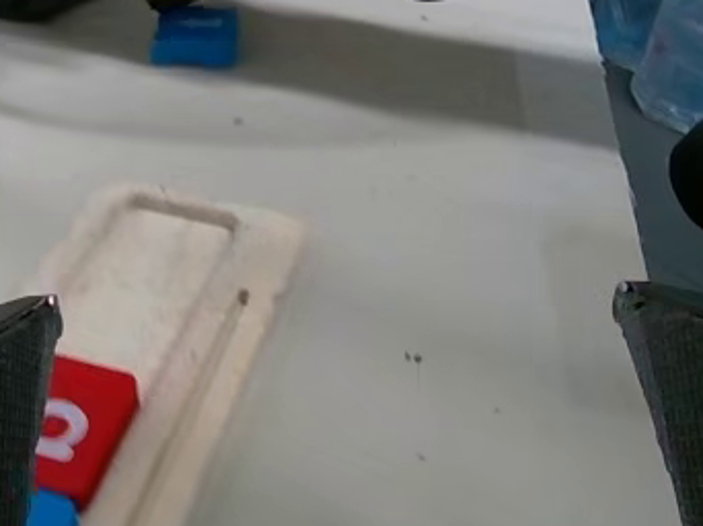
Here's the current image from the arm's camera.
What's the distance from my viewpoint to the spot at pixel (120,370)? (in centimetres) 16.8 centimetres
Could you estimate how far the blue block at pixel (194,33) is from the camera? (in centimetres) 28.8 centimetres
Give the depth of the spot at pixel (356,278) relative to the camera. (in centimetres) 21.3 centimetres
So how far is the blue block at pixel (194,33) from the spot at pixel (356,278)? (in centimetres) 12.8 centimetres
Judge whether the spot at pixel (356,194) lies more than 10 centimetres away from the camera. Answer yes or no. yes
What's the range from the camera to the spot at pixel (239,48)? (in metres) 0.301 metres
